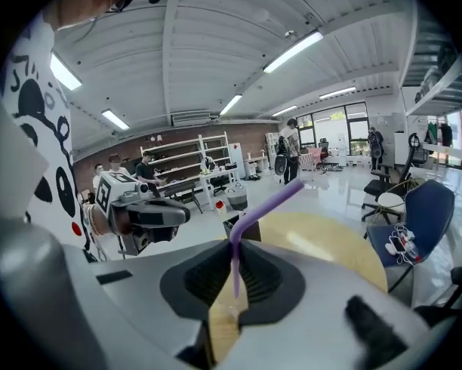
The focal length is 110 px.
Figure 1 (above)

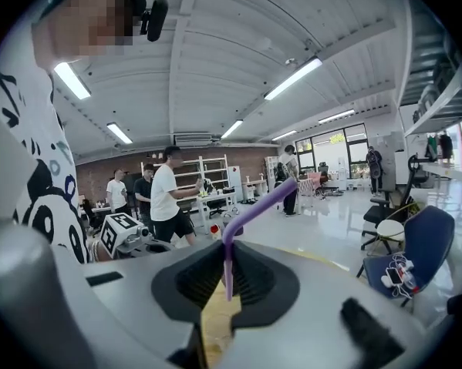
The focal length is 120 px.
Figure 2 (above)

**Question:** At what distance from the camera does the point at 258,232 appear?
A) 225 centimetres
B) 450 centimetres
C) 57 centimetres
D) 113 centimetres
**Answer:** A)

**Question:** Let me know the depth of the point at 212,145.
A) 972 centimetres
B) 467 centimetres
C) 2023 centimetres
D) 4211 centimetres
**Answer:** B)

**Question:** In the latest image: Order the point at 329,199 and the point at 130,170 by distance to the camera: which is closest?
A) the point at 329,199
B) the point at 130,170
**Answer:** A)

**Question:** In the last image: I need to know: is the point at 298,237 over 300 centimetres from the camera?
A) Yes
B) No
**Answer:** B)

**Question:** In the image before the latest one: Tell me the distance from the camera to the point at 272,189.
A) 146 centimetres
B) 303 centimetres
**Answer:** B)

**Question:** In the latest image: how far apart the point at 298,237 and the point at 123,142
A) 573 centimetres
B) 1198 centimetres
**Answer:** A)

